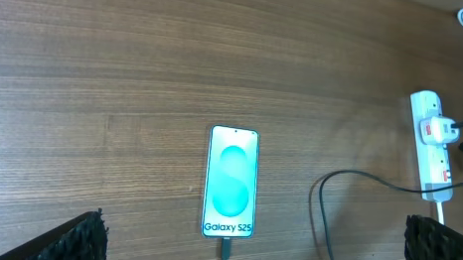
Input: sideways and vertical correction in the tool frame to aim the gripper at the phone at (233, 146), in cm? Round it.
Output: You'd move 4 centimetres left and 16 centimetres down.
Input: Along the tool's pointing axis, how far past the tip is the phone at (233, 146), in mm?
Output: 314 millimetres more.
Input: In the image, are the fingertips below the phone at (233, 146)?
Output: Yes.
